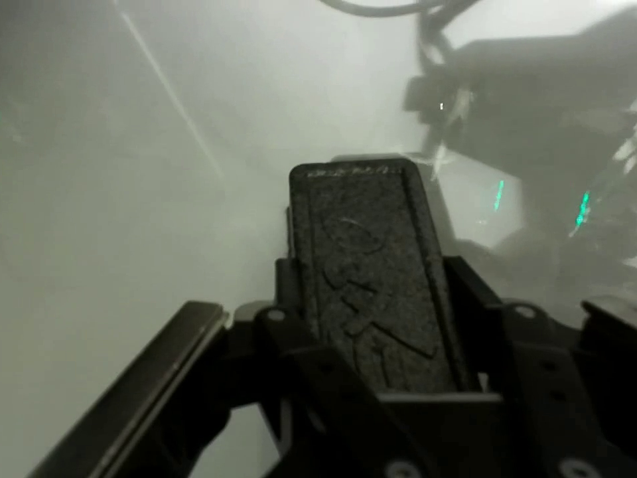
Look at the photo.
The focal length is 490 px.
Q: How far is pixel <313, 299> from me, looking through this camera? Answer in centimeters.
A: 15 centimeters
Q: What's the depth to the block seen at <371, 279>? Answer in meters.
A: 0.15 meters
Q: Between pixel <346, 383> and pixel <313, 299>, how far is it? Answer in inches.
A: 2 inches
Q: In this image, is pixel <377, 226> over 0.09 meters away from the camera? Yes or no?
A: yes
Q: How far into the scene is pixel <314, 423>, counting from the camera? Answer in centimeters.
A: 9 centimeters
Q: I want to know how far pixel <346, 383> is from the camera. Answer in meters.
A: 0.09 meters
